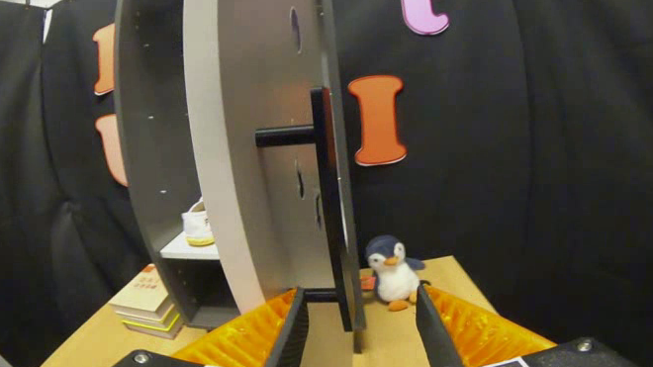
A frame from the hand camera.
1. For my depth test, please say which of the penguin plush at pixel (393,271) and the white shoe at pixel (197,225) is the farther object.
penguin plush
2. If you measured straight from the penguin plush at pixel (393,271) to the grey shoe cabinet at pixel (147,85) with a ruler, what would you get, in cm? Leave out the unit.
71.3
3. Camera-to-grey shoe cabinet at pixel (147,85) range, in cm? Leave out the unit.
52.5
